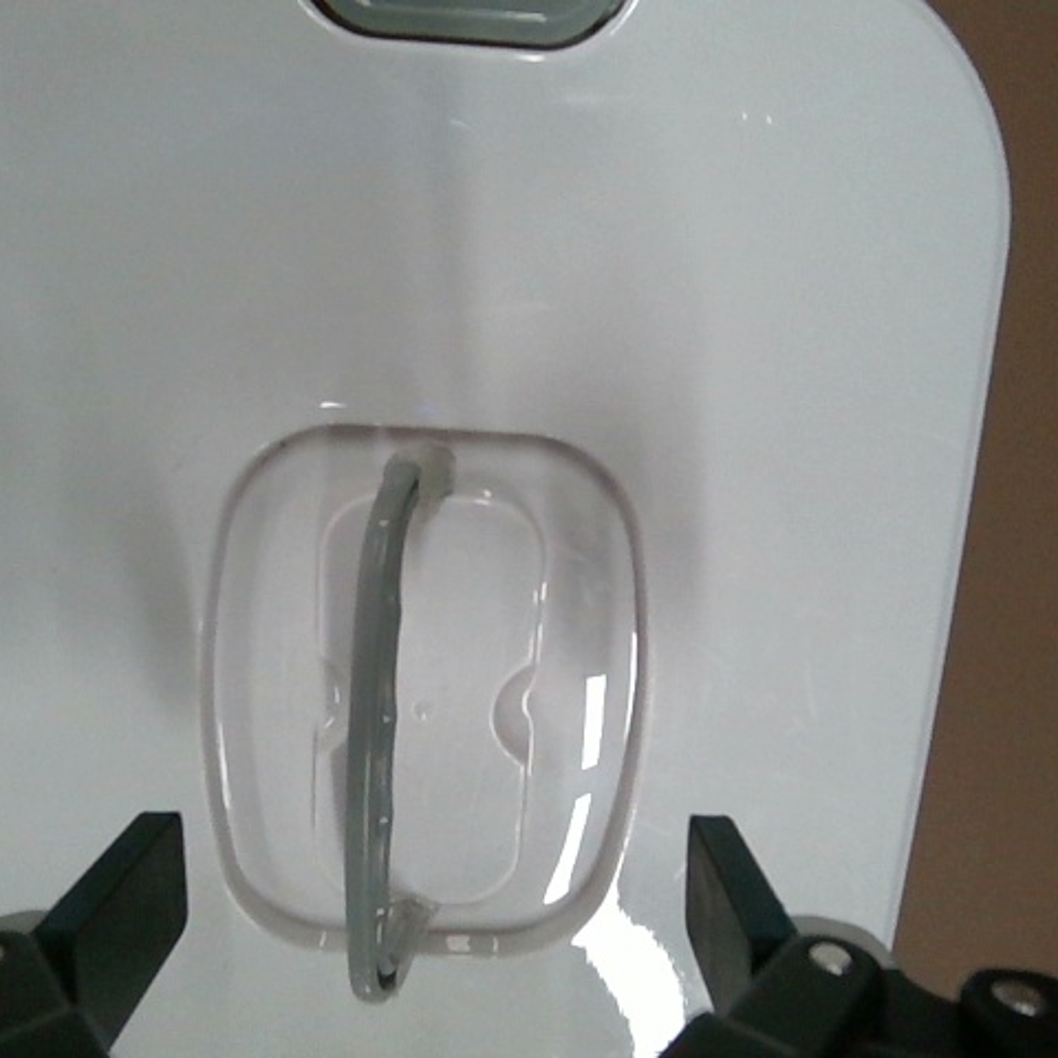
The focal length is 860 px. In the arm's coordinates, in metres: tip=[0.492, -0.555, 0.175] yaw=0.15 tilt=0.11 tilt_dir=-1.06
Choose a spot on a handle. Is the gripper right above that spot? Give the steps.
Handle: pixel (386, 924)
Where the gripper would land: (439, 790)
Error right in the image ≈ -0.013 m
Error up in the image ≈ -0.031 m
Image right, in the arm's axes = (cos(yaw), sin(yaw)) = (cos(0.15), sin(0.15)) = (0.989, 0.149)
Image up, in the arm's axes = (-sin(yaw), cos(yaw)) = (-0.149, 0.989)
Move = error right × image right + error up × image up = -0.013 × (0.989, 0.149) + (-0.031) × (-0.149, 0.989) = (-0.008, -0.033) m
Target = tip + move = (0.492, -0.555) + (-0.008, -0.033) = (0.484, -0.588) m
Length of the move = √((-0.008)² + (-0.033)²) = 0.034 m
Lined up (within 0.02 m)? 0.034 ≥ 0.02, so no
